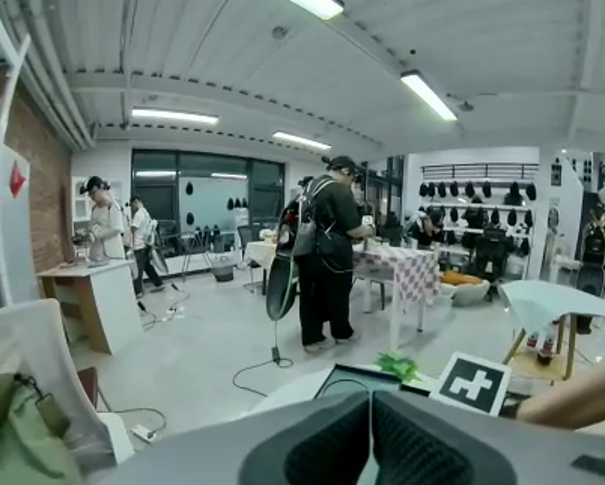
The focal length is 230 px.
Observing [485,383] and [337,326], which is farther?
[337,326]

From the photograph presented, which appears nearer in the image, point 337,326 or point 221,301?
point 337,326

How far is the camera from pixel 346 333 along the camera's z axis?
5.703 feet

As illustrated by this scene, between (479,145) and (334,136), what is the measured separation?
2.62 metres

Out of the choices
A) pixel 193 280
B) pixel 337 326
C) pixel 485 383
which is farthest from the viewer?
pixel 193 280

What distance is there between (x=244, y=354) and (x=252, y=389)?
43.3 cm

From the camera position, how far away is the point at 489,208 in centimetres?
270.3

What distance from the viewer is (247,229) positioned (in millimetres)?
3621

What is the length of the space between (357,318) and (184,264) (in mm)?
3485

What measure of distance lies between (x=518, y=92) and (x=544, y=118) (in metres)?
0.89

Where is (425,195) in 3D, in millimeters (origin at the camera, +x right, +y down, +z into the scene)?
(2055, -892, 3556)

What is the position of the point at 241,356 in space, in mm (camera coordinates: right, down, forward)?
(-512, 858, 1677)

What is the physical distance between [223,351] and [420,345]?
5.397 feet

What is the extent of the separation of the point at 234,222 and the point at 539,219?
5.74 meters

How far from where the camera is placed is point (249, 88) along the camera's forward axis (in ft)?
9.72

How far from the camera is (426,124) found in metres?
3.35

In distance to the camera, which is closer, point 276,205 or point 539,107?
point 539,107

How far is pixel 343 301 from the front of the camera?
1630 mm

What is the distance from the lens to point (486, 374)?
138mm

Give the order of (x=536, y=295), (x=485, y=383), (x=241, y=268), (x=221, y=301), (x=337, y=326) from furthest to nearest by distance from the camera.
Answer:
(x=241, y=268) > (x=221, y=301) > (x=337, y=326) > (x=536, y=295) > (x=485, y=383)

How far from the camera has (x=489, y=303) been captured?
88.26 inches

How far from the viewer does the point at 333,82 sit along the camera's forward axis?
2701 mm

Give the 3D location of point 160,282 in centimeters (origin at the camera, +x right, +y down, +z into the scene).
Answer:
(-240.0, 57.9, 370.1)
